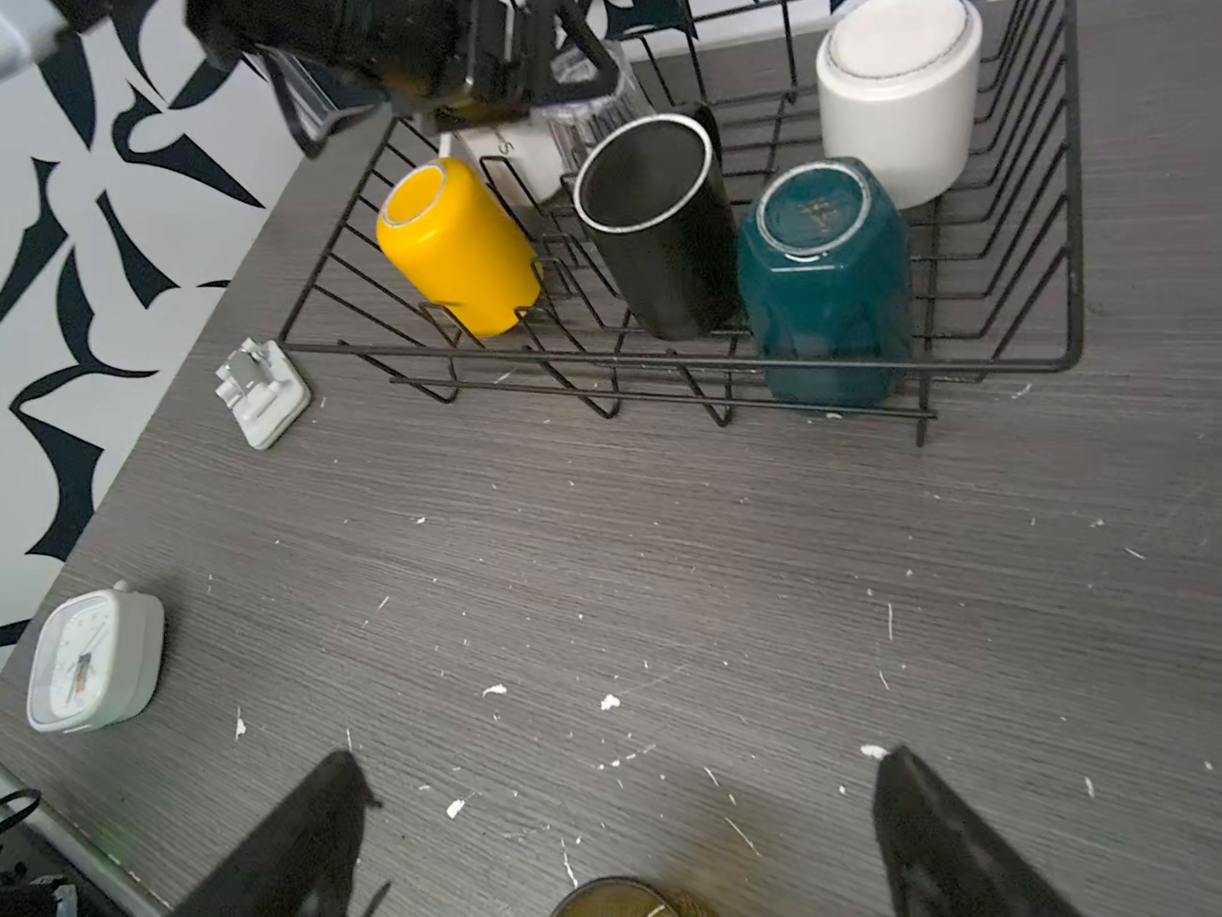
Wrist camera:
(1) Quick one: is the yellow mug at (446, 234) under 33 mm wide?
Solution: no
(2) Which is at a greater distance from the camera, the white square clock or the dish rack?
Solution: white square clock
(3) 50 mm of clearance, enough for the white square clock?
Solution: no
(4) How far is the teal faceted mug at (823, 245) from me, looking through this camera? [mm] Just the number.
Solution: 263
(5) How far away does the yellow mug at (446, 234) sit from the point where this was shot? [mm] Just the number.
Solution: 405
